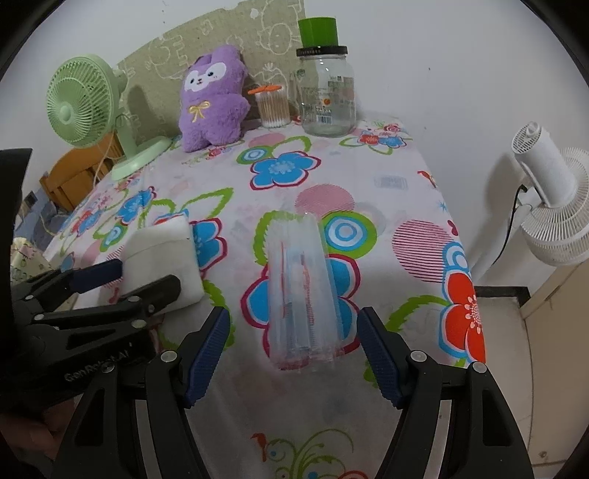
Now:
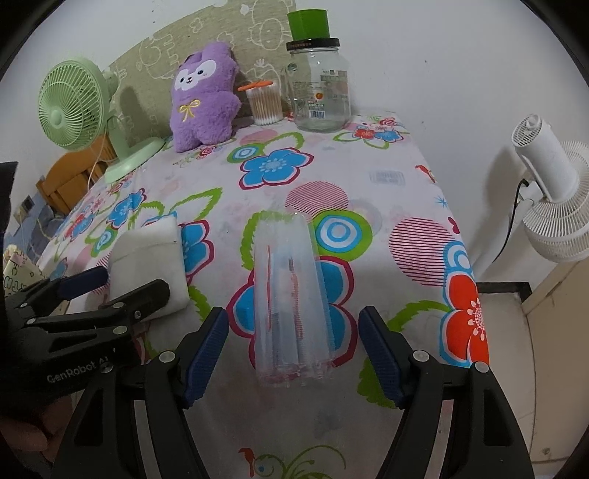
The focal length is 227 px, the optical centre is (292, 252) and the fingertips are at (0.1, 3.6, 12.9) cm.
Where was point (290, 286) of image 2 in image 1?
[302, 279]
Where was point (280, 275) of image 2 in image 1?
[293, 269]
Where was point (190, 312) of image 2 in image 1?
[204, 305]
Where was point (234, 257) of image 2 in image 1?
[247, 253]
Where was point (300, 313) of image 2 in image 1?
[312, 303]
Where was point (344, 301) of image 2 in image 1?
[351, 294]
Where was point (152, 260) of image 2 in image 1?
[167, 255]
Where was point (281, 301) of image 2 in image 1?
[294, 292]
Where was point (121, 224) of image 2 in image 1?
[131, 221]
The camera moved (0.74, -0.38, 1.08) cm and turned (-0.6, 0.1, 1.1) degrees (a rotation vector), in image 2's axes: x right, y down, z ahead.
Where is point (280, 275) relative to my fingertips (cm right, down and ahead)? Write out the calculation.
Match in image 1: (293, 269)
Lens distortion: small
Without the rotation = (293, 269) rotated by (0.6, -0.1, -1.1) degrees = (293, 267)
Parallax in x = 293 − 280 = 13 px
Pixels from centre = 293 − 292 = 1 px
Depth = (focal length × move right − pixels from centre × move ahead) ÷ parallax = (227 × 0.74 − 1 × 1.08) ÷ 13 = (167.98 − 1.08) ÷ 13 = 166.9 ÷ 13 = 12.8 cm
Right of the camera = (x − centre x) × depth ÷ focal length = (280 − 292) × 12.8 ÷ 227 = -0.7 cm
Down from the camera = (y − centre y) × depth ÷ focal length = (275 − 252) × 12.8 ÷ 227 = 1.3 cm
Offset = (right, down, depth) − fingertips = (-0.7, 1.3, 12.8) − (0.1, 3.6, 12.9) = (-0.8, -2.3, -0.1) cm
Between the fingers? no
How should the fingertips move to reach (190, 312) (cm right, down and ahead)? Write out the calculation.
Match in image 1: (204, 305)
Lens distortion: too large to triangulate
Depth by eye ≈ 13.8 cm
Right of the camera ≈ -6.9 cm
Down from the camera ≈ 4.1 cm
Offset = (right, down, depth) − fingertips = (-6.9, 4.1, 13.8) − (0.1, 3.6, 12.9) = (-7.0, 0.5, 0.9) cm
Between the fingers? no
